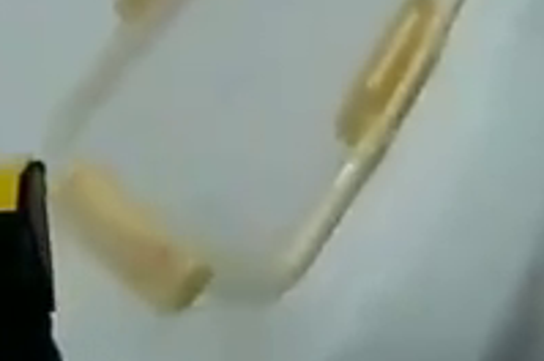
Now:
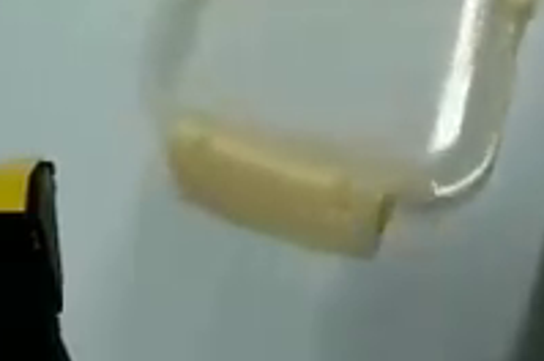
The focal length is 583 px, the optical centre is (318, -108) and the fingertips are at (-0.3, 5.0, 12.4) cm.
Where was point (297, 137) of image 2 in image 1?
[150, 202]
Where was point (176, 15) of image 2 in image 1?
[92, 88]
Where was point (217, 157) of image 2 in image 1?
[88, 203]
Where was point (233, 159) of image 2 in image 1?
[99, 208]
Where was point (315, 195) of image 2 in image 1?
[146, 251]
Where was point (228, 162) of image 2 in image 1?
[94, 209]
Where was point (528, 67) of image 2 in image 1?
[371, 200]
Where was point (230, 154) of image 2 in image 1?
[98, 204]
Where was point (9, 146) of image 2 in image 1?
out of view
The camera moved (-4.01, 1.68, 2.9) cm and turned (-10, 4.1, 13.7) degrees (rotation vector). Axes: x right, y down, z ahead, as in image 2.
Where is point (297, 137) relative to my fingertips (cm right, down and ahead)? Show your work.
Same point in image 1: (150, 202)
Lens distortion: too large to triangulate
Estimated depth ≈ 15.7 cm
Right of the camera ≈ -0.6 cm
Down from the camera ≈ 7.0 cm
Offset = (right, down, depth) - fingertips = (-0.6, 7.0, 15.7) - (-0.3, 5.0, 12.4) = (-0.3, 2.0, 3.3) cm
Between the fingers? no
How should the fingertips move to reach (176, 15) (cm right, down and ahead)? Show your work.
Same point in image 1: (92, 88)
Lens distortion: too large to triangulate
Estimated depth ≈ 18.8 cm
Right of the camera ≈ -4.8 cm
Down from the camera ≈ 4.1 cm
Offset = (right, down, depth) - fingertips = (-4.8, 4.1, 18.8) - (-0.3, 5.0, 12.4) = (-4.5, -0.9, 6.4) cm
Between the fingers? no
